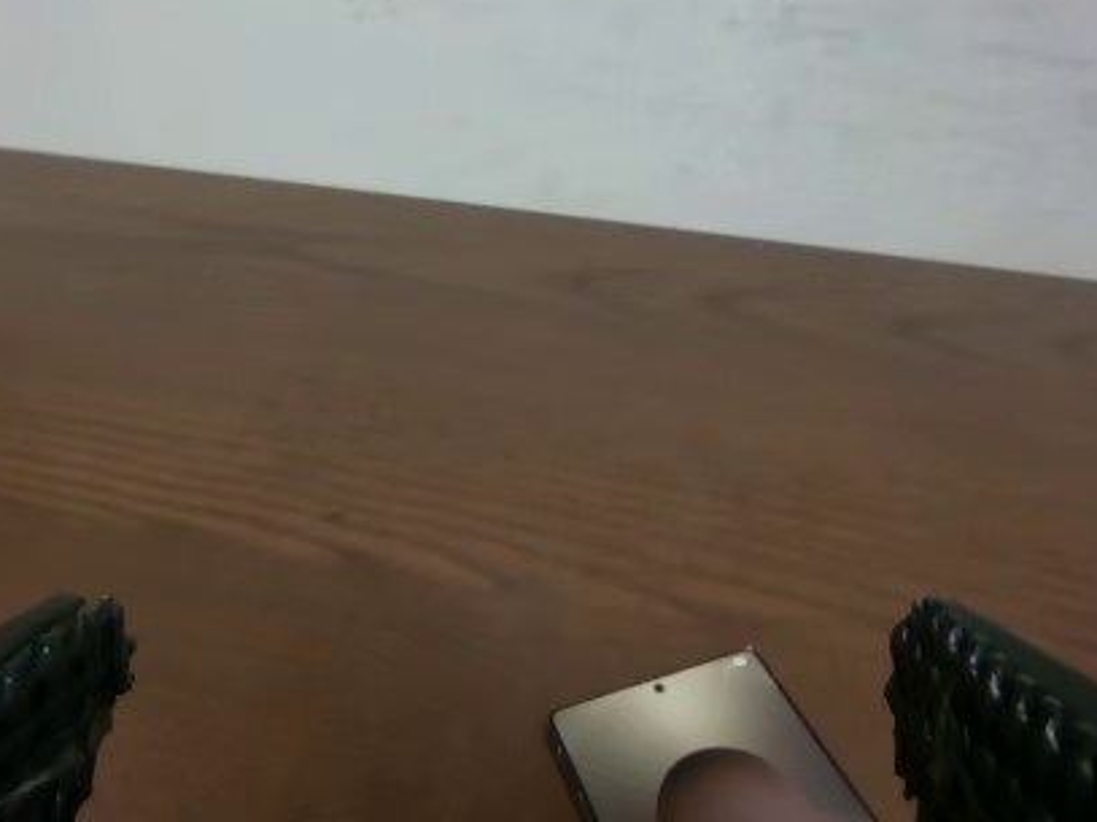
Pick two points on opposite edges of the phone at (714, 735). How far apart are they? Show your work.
True span ≈ 8.2 cm
Opposite edges: (551, 735), (815, 735)
Span in pixels = 815 − 551 = 264 px
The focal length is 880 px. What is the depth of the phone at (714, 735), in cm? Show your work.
Distance = focal length × true span / span in pixels = 880 × 8.2 / 264 = 27.3 cm
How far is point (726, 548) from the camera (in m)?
0.353
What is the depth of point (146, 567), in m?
0.324
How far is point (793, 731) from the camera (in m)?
0.271
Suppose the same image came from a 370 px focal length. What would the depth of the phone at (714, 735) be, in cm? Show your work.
Distance = focal length × true span / span in pixels = 370 × 8.2 / 264 = 11.5 cm
